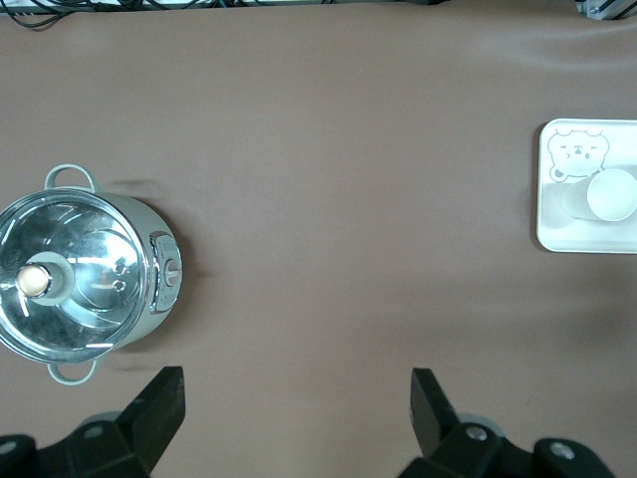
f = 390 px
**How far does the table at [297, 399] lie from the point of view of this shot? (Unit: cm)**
65.5

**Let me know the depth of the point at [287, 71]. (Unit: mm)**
651

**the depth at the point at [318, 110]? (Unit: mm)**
651

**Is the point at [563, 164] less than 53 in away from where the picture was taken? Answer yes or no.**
yes

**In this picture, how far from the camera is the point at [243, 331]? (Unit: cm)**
65.6

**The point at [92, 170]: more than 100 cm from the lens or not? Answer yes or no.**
no

